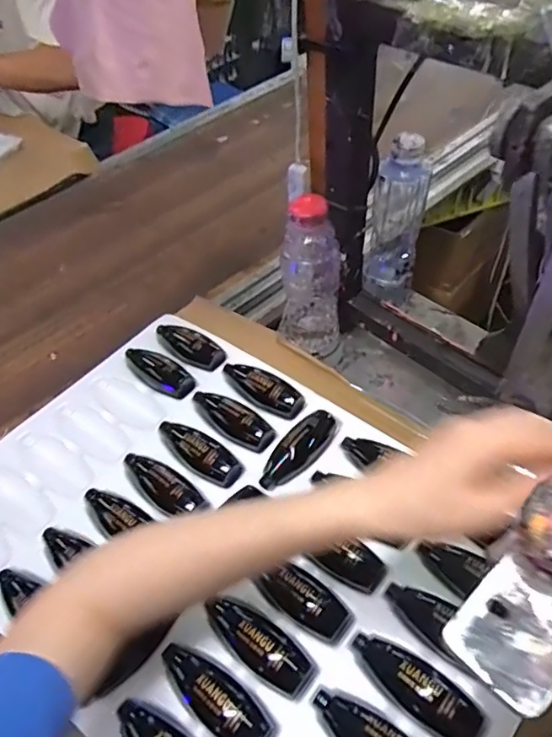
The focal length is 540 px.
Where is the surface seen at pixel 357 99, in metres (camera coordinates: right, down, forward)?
(0.072, -0.238, 0.490)

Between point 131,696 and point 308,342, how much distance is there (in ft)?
1.35

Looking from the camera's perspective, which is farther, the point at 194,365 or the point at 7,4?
the point at 7,4

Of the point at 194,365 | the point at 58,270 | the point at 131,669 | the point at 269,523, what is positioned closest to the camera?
the point at 269,523

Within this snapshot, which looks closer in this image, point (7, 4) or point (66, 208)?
point (66, 208)

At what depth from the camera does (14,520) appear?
54.6cm

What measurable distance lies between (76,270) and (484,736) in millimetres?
870

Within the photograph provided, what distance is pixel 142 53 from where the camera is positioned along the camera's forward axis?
1.463 feet

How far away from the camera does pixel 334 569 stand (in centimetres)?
47.2

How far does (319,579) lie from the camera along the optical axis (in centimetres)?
47.4

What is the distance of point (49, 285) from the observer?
0.93 m

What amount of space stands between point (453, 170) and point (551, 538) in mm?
966

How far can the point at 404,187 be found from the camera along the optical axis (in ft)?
1.90

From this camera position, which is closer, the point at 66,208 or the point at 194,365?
the point at 194,365

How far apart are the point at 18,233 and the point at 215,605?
0.87 metres

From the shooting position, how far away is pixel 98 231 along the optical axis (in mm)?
1022

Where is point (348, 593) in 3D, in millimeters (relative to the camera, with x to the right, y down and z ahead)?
(62, 194, 463)

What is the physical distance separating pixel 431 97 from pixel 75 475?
32.06 inches

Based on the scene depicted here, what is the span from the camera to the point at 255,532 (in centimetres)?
32.8

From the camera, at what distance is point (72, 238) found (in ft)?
3.33

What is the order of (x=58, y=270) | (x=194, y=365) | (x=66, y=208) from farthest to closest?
(x=66, y=208), (x=58, y=270), (x=194, y=365)

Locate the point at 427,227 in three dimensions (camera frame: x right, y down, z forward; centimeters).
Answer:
(36.2, -33.6, 130.8)

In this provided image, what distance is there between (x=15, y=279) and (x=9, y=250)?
10.9 centimetres
